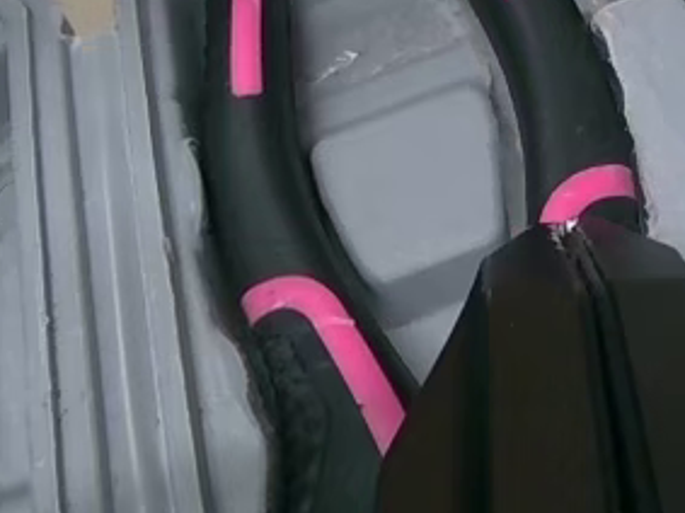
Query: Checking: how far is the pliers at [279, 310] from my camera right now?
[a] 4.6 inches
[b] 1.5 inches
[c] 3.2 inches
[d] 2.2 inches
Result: [a] 4.6 inches
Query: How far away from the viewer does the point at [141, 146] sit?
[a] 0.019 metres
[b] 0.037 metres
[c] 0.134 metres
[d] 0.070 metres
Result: [c] 0.134 metres
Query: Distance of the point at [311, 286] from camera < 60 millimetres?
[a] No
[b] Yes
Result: [a] No
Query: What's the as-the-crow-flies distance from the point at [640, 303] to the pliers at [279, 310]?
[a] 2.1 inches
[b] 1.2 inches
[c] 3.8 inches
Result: [a] 2.1 inches
